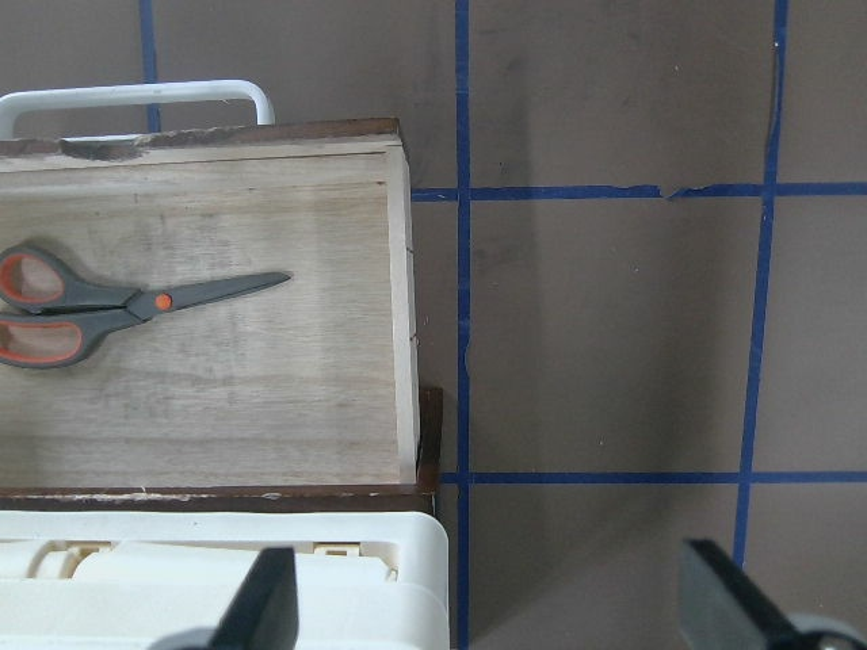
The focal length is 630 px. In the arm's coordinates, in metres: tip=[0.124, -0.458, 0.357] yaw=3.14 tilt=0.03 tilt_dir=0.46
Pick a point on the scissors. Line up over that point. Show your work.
Scissors: at (73, 312)
Where the gripper would land: (465, 346)
Gap right in the image ≈ -0.248 m
Gap up in the image ≈ 0.045 m
Image right, in the arm's axes = (cos(yaw), sin(yaw)) = (cos(3.14), sin(3.14)) = (-1.000, 0.002)
Image up, in the arm's axes = (-sin(yaw), cos(yaw)) = (-0.002, -1.000)
Move = gap right × image right + gap up × image up = -0.248 × (-1.000, 0.002) + 0.045 × (-0.002, -1.000) = (0.248, -0.045) m
New position = tip + move = (0.124, -0.458) + (0.248, -0.045) = (0.372, -0.503) m
Distance to move = √(0.248² + (-0.045)²) = 0.252 m
Lined up before moving (within 0.02 m)? 0.252 ≥ 0.02, so no
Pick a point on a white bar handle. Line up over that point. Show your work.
White bar handle: at (224, 88)
Where the gripper would land: (465, 346)
Gap right in the image ≈ -0.135 m
Gap up in the image ≈ 0.173 m
Image right, in the arm's axes = (cos(yaw), sin(yaw)) = (cos(3.14), sin(3.14)) = (-1.000, 0.002)
Image up, in the arm's axes = (-sin(yaw), cos(yaw)) = (-0.002, -1.000)
Move = gap right × image right + gap up × image up = -0.135 × (-1.000, 0.002) + 0.173 × (-0.002, -1.000) = (0.135, -0.173) m
New position = tip + move = (0.124, -0.458) + (0.135, -0.173) = (0.259, -0.631) m
Distance to move = √(0.135² + (-0.173)²) = 0.219 m
Lined up before moving (within 0.02 m)? 0.219 ≥ 0.02, so no
